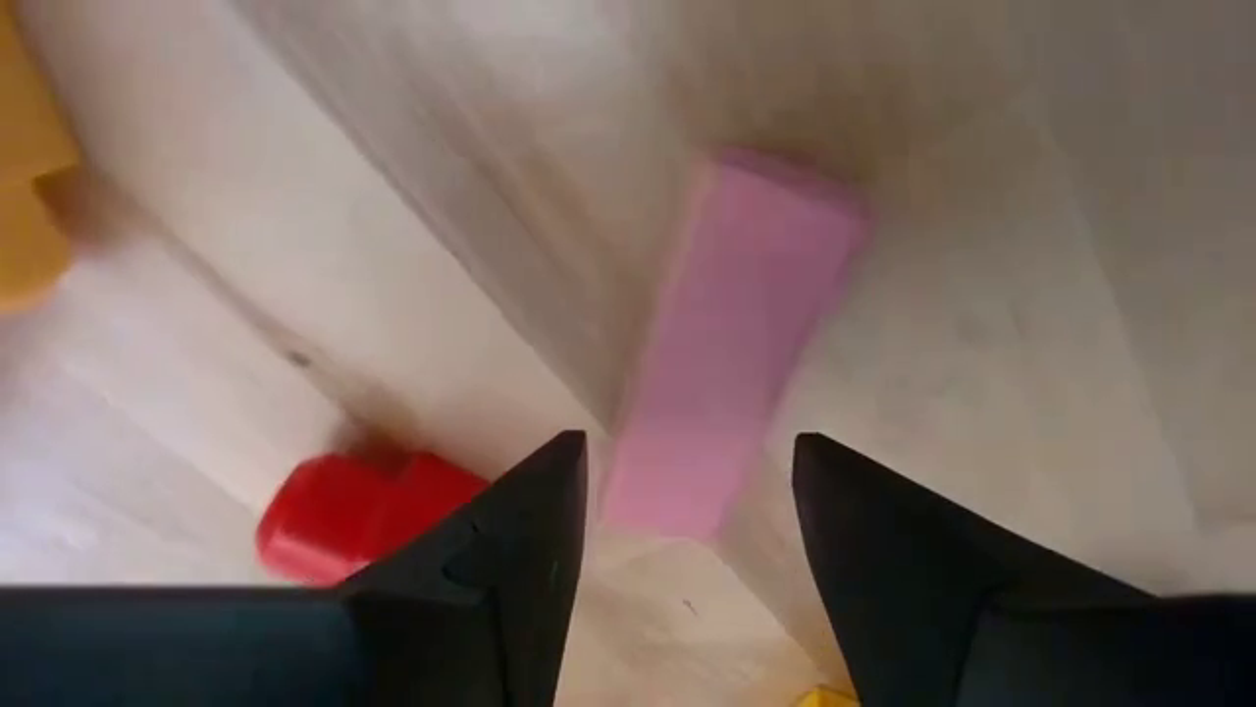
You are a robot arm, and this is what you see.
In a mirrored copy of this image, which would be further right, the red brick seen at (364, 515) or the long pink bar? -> the red brick
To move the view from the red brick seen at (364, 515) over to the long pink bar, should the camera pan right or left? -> right
